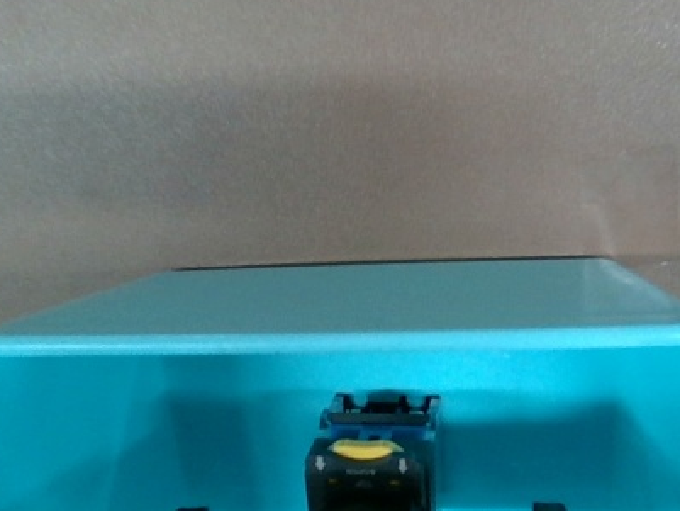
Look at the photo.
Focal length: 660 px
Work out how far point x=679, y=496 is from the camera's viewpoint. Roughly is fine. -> 0.13 metres
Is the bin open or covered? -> Open
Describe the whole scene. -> A bright blue bin takes up the lower part of the view, with a plain brownish-grey surface beyond it. A black object with a yellow part on it is seen against the blue, and small dark shapes show at the bottom edge.
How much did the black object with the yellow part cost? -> Can't tell from the photo
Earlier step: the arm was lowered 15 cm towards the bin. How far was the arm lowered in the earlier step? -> 15 cm
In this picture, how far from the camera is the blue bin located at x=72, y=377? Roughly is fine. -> 0.16 metres
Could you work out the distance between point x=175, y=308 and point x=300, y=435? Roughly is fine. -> 0.07 metres
